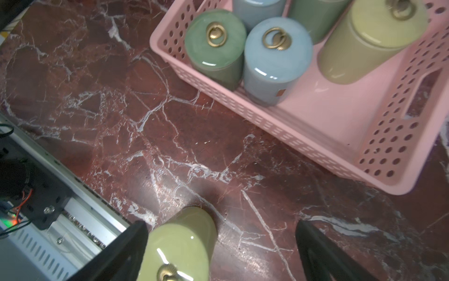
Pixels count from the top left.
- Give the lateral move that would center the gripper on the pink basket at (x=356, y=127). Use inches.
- right by 8.3 in
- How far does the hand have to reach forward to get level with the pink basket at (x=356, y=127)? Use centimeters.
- 16.8 cm
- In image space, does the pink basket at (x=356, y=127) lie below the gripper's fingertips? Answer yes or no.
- no
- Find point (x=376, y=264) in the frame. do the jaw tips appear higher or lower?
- higher
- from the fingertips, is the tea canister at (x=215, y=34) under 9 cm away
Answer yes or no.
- no
